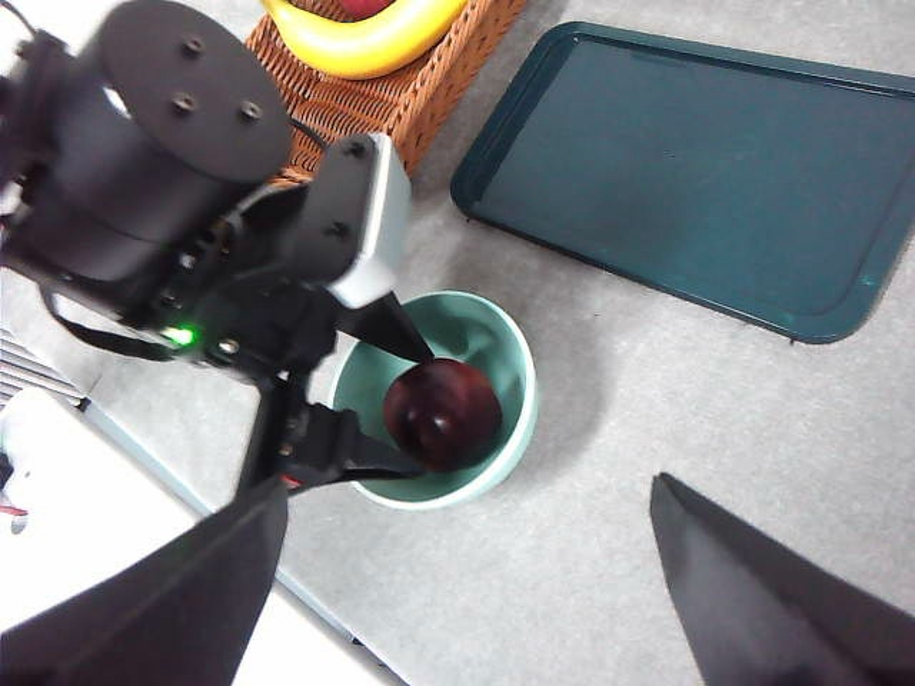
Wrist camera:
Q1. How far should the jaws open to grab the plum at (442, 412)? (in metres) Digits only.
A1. 0.06

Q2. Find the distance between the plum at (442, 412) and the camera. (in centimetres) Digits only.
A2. 33

